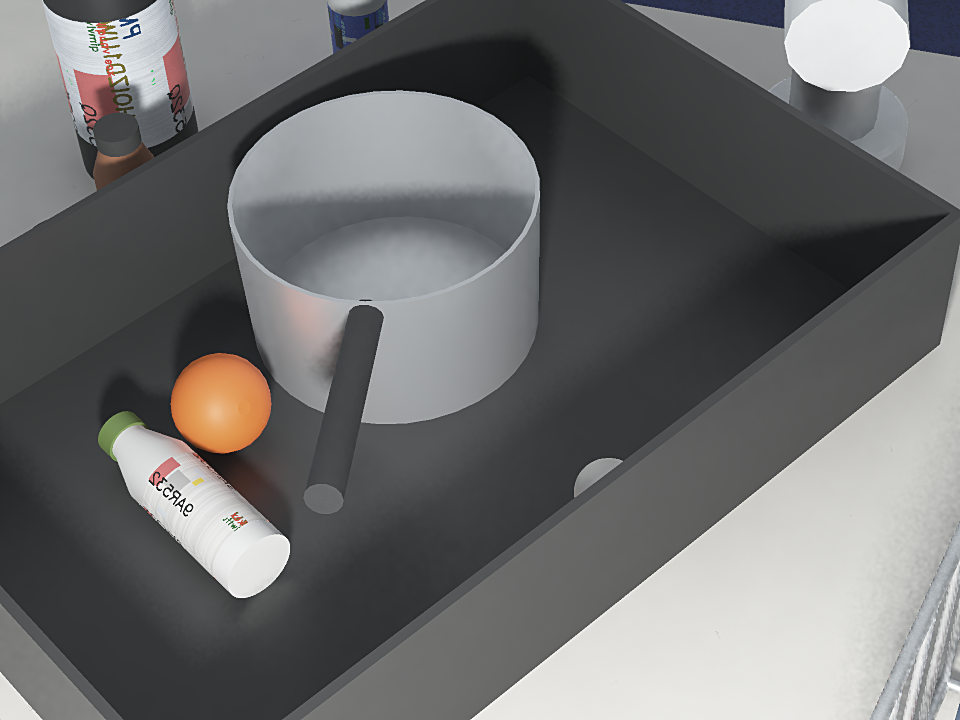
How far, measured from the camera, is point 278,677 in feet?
3.758

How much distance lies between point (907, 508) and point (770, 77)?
1.375 feet

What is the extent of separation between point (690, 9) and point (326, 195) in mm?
1690

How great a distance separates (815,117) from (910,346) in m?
0.199

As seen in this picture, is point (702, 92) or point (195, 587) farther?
point (702, 92)

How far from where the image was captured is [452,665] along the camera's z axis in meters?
1.072

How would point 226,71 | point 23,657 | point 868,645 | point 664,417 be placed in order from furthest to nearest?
point 226,71, point 664,417, point 868,645, point 23,657

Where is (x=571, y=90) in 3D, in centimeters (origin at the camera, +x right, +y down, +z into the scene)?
(6.9, -20.2, 146.9)

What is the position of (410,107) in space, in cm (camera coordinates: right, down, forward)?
(-4.7, -17.1, 132.5)

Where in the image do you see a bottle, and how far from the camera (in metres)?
(196,506), 1.176 metres

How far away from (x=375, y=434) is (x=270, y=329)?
9.6 centimetres

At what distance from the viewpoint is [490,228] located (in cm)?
137.1

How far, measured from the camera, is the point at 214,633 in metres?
1.168

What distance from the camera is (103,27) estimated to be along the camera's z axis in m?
1.325

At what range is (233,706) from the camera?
1.133 meters

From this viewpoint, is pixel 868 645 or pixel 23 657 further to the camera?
pixel 868 645

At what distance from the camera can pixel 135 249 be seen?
1307 millimetres

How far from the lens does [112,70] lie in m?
1.353
